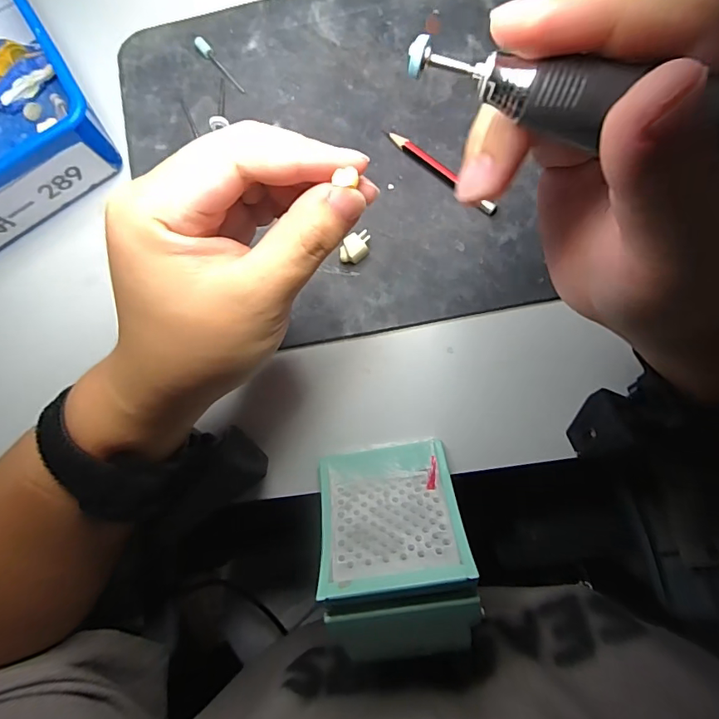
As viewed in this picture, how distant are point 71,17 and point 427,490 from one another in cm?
40.5

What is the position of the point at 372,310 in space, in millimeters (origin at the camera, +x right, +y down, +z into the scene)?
(8, -31, 295)

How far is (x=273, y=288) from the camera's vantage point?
171 millimetres

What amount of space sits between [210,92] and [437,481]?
295mm

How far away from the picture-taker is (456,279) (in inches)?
11.62

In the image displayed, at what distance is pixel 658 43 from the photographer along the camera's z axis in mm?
109

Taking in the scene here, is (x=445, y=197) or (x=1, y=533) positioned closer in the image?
(x=1, y=533)

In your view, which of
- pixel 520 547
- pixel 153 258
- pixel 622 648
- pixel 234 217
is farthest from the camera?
pixel 520 547

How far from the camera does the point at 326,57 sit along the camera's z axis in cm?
31.8

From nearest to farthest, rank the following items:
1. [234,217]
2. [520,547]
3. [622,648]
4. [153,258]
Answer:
[153,258] < [234,217] < [622,648] < [520,547]

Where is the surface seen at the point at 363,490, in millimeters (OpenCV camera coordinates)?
(2, 76, 273)

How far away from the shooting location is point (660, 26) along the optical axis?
0.107m

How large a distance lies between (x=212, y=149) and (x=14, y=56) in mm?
276

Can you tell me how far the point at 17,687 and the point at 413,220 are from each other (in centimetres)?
33.7

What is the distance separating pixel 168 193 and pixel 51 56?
19.2 cm

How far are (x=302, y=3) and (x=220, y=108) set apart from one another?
0.305ft

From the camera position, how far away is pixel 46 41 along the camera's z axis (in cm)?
26.4

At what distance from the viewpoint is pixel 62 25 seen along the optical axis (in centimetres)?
33.1

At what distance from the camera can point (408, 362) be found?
29.4 cm

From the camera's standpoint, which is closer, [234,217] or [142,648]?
[234,217]

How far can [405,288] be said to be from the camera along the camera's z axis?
0.972 feet

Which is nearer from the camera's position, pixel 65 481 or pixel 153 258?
pixel 153 258

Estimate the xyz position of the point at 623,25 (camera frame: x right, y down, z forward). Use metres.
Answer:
(0.060, -0.076, 0.107)
